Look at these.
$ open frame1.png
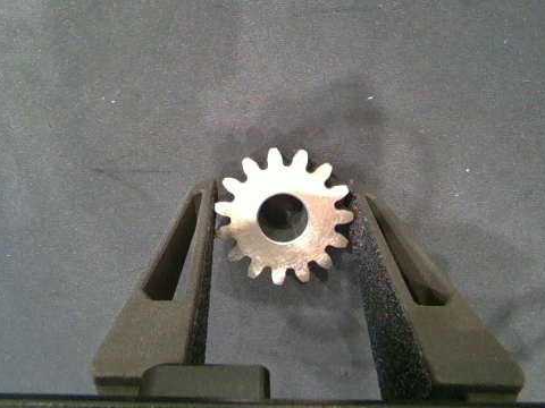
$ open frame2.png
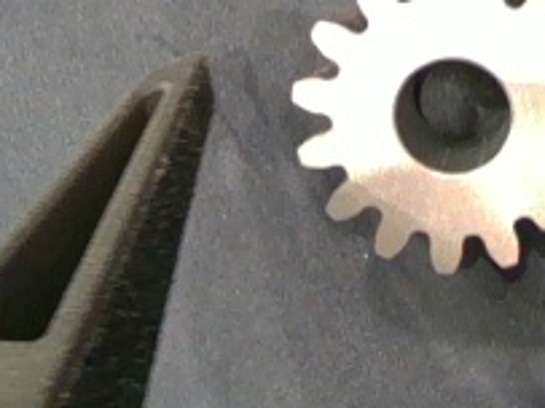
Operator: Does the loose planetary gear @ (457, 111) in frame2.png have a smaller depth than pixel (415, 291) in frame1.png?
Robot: Nope
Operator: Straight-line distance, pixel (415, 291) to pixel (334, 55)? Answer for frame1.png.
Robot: 8.0 cm
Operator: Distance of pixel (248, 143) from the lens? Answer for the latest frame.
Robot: 14.3 cm
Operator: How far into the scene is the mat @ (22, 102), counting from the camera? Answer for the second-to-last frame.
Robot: 12.5 cm
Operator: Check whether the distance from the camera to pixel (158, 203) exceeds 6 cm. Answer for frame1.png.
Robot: Yep
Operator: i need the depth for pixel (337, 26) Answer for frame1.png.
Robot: 12.3 cm
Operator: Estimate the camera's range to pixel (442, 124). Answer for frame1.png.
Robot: 12.9 cm
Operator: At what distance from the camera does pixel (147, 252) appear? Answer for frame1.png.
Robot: 13.7 cm
